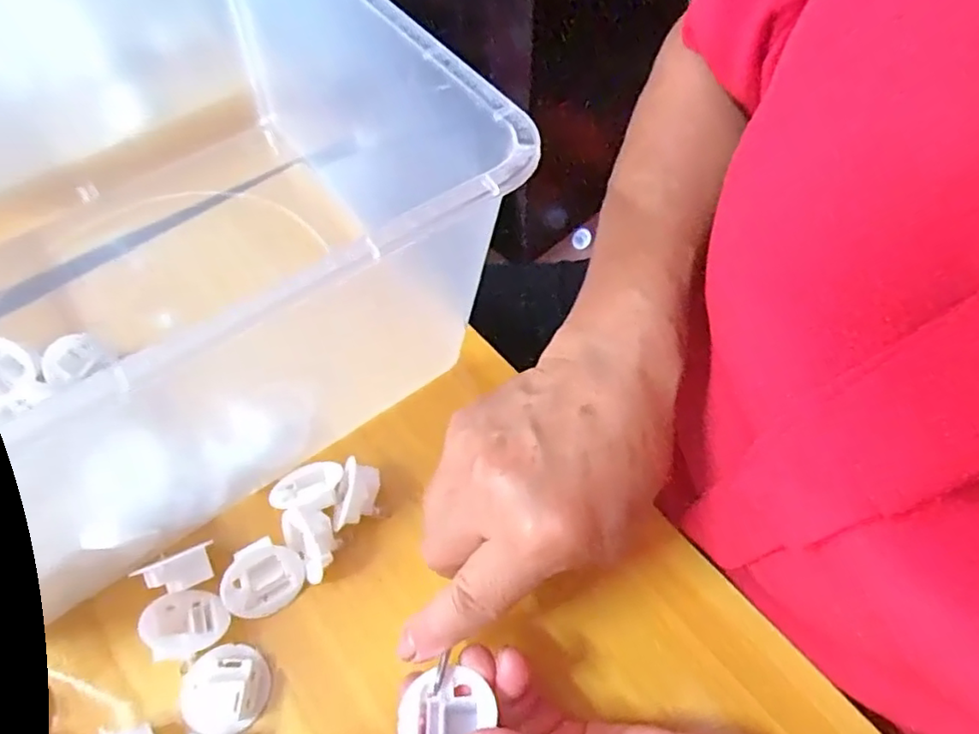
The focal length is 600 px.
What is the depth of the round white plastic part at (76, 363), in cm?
31.0
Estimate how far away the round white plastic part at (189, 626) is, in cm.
24.9
